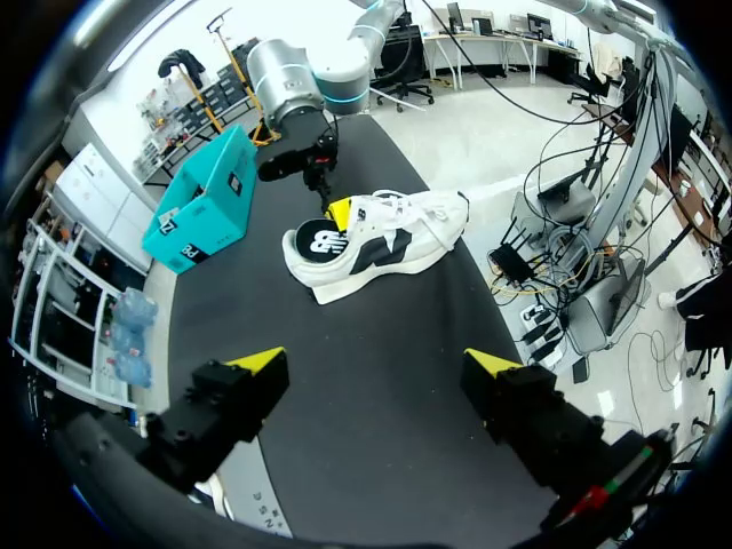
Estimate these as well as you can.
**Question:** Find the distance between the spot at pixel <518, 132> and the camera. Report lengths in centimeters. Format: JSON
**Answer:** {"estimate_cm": 158.7}

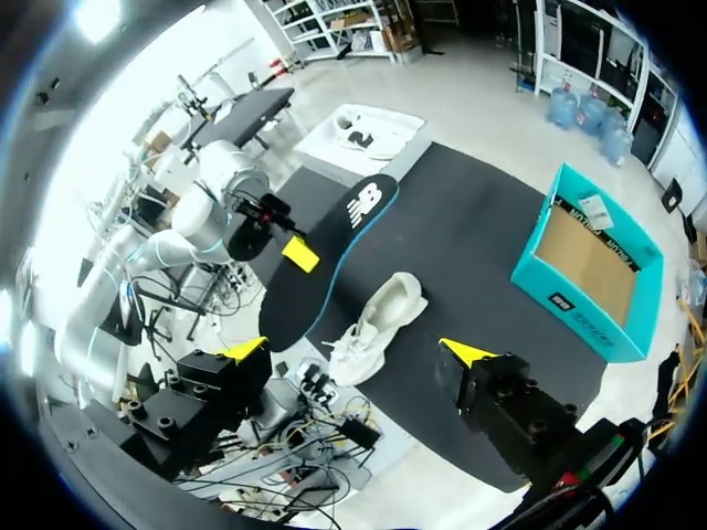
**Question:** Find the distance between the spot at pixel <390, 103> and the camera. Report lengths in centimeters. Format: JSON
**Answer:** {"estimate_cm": 204.8}

